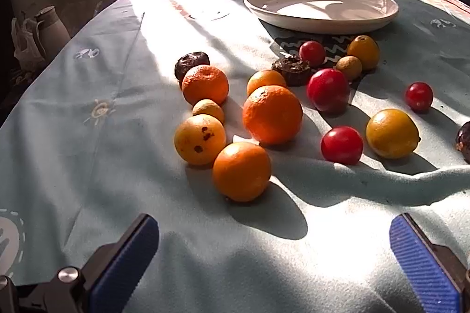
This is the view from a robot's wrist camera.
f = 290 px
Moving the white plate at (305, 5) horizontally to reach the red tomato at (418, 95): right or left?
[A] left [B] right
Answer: B
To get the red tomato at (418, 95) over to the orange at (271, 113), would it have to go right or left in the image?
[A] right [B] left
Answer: B
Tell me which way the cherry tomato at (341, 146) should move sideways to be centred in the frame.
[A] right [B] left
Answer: B
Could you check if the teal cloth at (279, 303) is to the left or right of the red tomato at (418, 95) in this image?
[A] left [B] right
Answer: A
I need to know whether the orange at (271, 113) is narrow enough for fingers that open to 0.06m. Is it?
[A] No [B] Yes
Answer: B
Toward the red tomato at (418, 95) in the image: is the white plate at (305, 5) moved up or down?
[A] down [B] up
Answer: A
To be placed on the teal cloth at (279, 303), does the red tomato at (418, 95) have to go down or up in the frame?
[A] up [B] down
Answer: B
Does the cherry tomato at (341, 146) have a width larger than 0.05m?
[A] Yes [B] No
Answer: B
